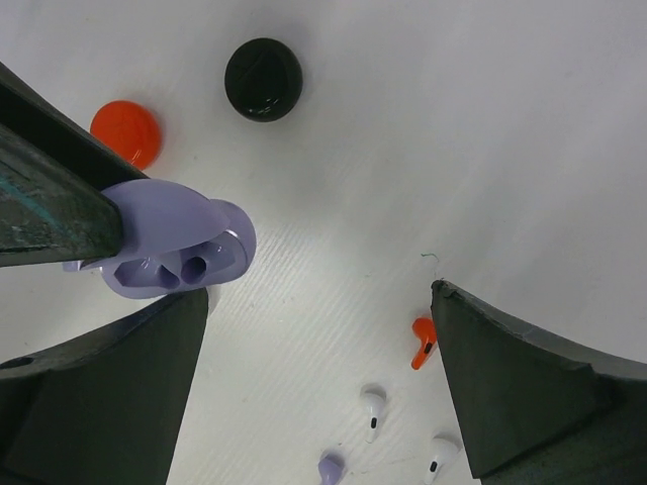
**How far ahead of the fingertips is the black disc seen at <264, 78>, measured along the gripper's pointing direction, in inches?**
Roughly 5.6 in.

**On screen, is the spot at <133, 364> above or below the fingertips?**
In the image, the spot at <133, 364> is below the fingertips.

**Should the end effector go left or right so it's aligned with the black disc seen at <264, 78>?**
left

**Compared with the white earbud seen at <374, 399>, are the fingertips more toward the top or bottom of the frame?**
The fingertips are nearer the top of the frame than the white earbud seen at <374, 399>.

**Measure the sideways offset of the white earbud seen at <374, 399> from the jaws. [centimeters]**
Should be 3.4 cm to the right.

